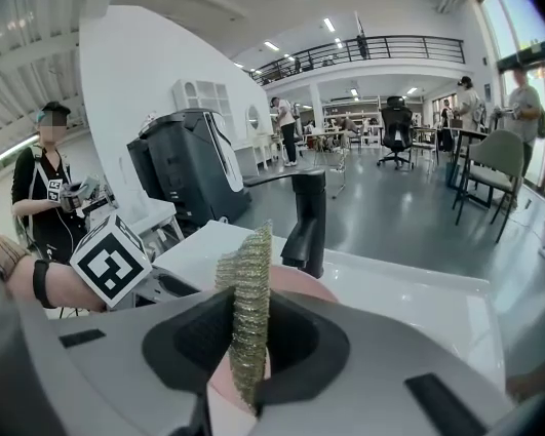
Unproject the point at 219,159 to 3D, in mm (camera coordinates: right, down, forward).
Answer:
(-441, -494, 1191)

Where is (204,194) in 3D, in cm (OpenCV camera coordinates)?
(-52.0, -18.2, 110.6)

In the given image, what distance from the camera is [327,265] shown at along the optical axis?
28.1 cm

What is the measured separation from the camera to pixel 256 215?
60.17 inches

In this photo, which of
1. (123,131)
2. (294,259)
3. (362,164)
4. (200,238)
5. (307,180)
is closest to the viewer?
(294,259)

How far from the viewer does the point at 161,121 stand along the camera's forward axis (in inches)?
30.44

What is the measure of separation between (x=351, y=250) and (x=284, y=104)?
2785 millimetres

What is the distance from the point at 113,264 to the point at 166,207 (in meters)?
0.652

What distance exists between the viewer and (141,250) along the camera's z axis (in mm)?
134

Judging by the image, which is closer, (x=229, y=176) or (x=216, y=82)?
(x=229, y=176)

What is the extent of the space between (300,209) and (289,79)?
609.4 centimetres

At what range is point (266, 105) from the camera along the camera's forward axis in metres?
3.601

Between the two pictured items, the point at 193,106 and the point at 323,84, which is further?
the point at 323,84

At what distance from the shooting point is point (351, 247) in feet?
3.383

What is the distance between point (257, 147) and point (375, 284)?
3.214 m

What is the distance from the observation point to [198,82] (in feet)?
5.777

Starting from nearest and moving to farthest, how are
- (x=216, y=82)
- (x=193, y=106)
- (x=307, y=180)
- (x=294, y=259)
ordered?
(x=294, y=259) < (x=307, y=180) < (x=193, y=106) < (x=216, y=82)

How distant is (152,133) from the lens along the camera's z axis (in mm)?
889

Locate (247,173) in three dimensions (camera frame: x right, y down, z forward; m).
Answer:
(-0.463, -0.850, 2.860)

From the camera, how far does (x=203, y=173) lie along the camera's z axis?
1.080 m

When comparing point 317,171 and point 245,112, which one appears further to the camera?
point 245,112

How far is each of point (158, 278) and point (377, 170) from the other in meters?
3.029

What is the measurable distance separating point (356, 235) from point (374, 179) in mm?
1417
